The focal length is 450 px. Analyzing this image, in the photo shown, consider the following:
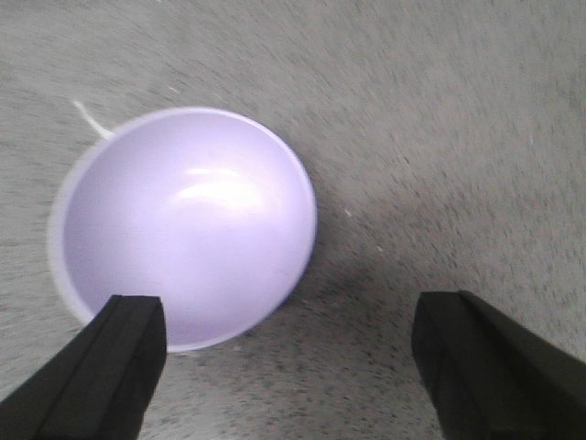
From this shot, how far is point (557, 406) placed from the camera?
2.72 inches

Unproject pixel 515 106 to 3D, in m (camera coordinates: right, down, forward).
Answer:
(0.168, -0.075, 0.341)

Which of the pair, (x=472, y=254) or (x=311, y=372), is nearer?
(x=311, y=372)

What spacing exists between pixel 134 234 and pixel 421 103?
223 millimetres

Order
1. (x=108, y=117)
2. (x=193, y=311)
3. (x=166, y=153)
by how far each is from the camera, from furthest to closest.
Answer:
(x=108, y=117) > (x=166, y=153) > (x=193, y=311)

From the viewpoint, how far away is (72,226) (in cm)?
24.1

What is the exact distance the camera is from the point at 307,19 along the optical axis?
0.362 meters

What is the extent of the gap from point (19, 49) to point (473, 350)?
14.77 inches

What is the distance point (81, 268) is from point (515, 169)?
28.6cm

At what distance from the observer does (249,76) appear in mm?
340

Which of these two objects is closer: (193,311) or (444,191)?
(193,311)

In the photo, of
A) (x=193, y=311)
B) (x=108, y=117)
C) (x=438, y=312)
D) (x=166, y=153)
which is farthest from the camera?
(x=108, y=117)

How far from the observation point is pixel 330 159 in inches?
12.52

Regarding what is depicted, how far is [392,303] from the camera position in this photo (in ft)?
0.934

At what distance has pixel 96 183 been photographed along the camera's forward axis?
255mm

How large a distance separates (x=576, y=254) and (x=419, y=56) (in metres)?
0.181

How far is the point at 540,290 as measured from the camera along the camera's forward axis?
0.291m

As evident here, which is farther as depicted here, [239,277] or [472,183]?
[472,183]

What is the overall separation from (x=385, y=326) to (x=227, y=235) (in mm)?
113

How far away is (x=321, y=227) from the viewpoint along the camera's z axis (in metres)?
0.300

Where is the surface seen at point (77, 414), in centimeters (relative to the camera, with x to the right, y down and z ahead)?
(-3.4, 3.3, 7.2)

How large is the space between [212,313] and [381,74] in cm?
21.7

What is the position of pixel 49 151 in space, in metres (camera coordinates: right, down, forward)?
(-0.165, -0.037, 0.310)
